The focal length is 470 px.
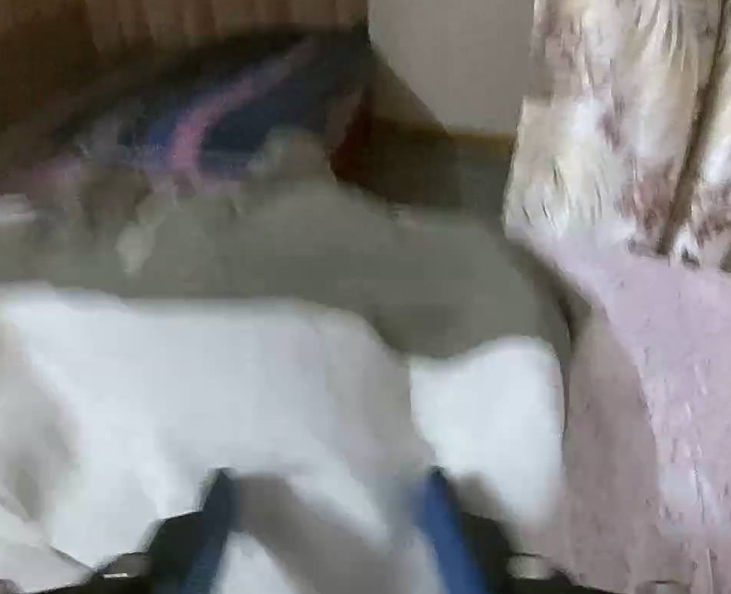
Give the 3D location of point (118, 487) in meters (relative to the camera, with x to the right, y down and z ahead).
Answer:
(-0.085, 0.064, 0.135)

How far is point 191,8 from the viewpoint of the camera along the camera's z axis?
2.63 meters

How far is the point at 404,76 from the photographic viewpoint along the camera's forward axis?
2.25m

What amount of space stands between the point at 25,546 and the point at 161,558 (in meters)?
0.13

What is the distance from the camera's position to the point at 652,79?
0.829 ft

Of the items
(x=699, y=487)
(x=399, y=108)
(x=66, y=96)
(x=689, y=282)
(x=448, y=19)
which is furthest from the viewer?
(x=399, y=108)

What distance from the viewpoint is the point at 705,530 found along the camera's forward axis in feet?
0.49

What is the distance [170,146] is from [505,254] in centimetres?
118.3

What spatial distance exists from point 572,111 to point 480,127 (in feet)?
7.21

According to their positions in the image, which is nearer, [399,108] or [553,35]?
[553,35]

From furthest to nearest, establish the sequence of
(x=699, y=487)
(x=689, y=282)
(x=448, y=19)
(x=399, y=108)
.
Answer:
(x=399, y=108) > (x=448, y=19) > (x=689, y=282) > (x=699, y=487)

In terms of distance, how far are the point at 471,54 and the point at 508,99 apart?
0.985 ft

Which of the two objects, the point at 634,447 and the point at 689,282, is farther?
the point at 689,282

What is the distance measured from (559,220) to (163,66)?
7.083ft

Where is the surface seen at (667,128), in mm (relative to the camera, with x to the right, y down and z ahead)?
(212, -123, 265)

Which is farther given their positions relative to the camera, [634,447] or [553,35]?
[553,35]

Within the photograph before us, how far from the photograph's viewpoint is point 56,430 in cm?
14.8

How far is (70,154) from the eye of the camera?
1179mm

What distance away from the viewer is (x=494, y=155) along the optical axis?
2314 mm

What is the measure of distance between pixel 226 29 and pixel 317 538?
3349 mm

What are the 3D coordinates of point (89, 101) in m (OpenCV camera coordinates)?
(-1.082, -0.831, 1.549)

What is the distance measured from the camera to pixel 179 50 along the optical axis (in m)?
2.28

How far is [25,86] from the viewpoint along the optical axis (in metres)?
2.14
